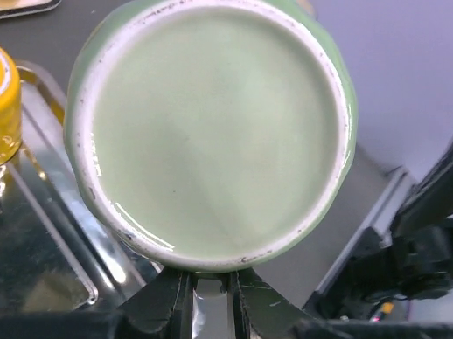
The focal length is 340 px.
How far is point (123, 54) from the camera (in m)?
0.081
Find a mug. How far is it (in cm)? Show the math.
Position in the image: (211, 113)
Endpoints: (65, 136), (354, 136)
Apparent size = 354 - 65 = 289 px
True size: about 7.6 cm
Depth = focal length * true size / apparent size = 340 * 7.6 / 289 = 8.9 cm
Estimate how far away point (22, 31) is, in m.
0.390
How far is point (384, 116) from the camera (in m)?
0.652
